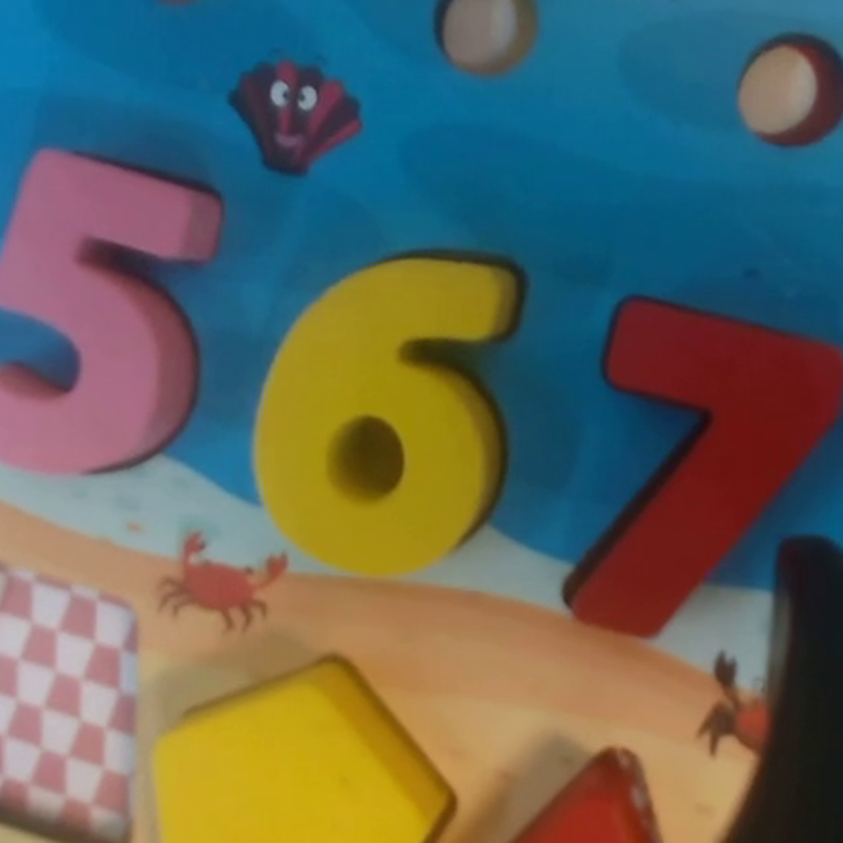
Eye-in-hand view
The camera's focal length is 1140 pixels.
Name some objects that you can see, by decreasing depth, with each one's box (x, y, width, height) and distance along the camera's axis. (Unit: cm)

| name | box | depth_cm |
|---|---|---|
| yellow pentagon block | [154, 659, 300, 184] | 14.0 |
| yellow number six | [254, 256, 268, 319] | 14.0 |

